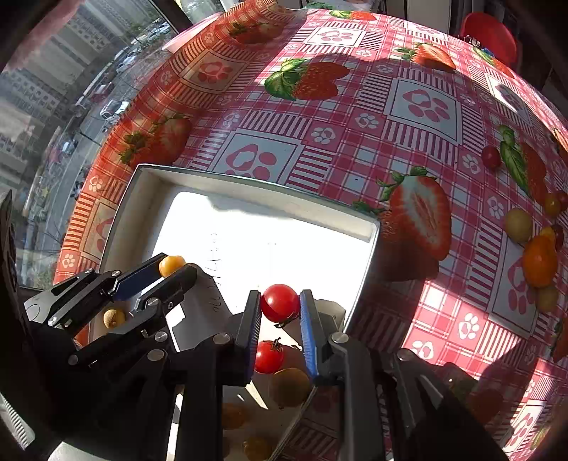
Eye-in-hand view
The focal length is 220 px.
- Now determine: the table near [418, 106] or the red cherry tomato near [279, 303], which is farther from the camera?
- The table.
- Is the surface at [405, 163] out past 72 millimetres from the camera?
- Yes.
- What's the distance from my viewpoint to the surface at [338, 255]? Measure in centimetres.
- 13.3 centimetres.
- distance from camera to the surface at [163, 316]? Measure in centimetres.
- 10.5 centimetres.
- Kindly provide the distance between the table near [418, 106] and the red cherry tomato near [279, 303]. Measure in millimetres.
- 201 millimetres.
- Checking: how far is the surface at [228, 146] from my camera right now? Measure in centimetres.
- 18.4 centimetres.
